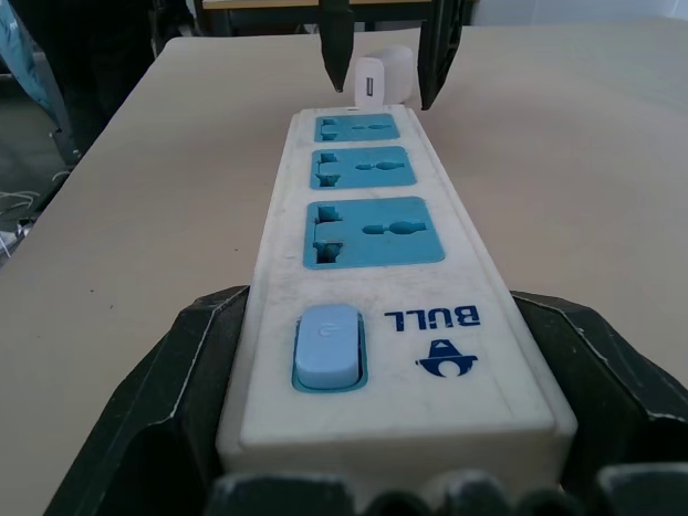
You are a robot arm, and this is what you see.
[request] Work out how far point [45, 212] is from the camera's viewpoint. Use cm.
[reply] 21 cm
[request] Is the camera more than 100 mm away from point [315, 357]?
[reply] No
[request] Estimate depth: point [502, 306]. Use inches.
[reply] 3 in
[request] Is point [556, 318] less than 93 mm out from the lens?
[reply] Yes
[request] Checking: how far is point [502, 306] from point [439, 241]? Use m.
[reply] 0.03 m
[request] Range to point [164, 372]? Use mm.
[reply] 64 mm
